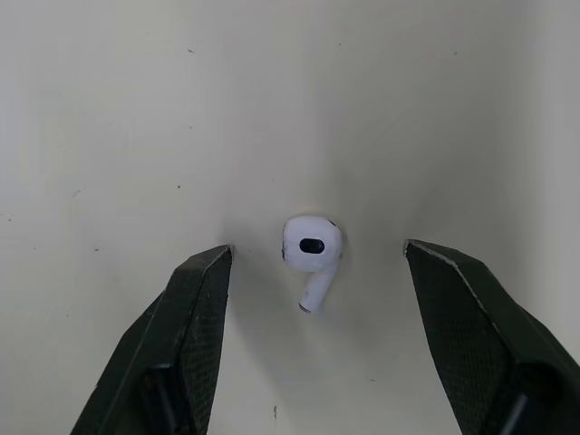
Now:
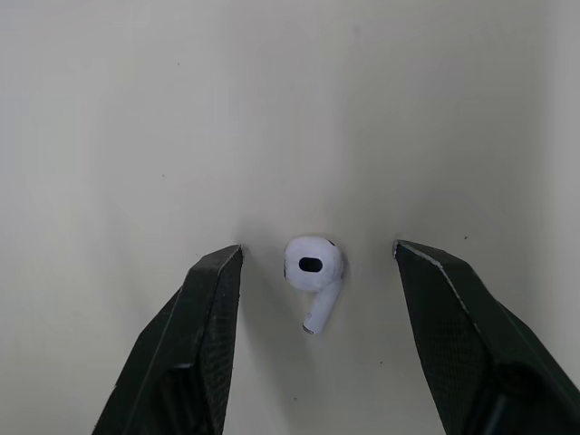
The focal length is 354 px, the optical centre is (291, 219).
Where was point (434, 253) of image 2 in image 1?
on the gripper
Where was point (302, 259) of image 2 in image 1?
moved
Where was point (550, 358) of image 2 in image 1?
on the gripper
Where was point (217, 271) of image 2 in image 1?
on the gripper
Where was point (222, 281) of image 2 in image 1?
on the gripper
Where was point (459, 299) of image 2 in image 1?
on the gripper
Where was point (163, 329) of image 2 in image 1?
on the gripper
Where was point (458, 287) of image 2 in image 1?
on the gripper
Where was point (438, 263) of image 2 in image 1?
on the gripper
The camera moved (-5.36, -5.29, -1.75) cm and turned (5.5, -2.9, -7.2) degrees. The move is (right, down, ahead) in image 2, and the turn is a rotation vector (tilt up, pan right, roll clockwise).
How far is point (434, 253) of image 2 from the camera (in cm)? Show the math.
Same point in image 1: it moves with the camera, so can't triangulate
Estimated depth ≈ 8.3 cm
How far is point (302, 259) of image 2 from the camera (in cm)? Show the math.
Same point in image 1: it moved, so can't triangulate
Estimated depth ≈ 9.8 cm
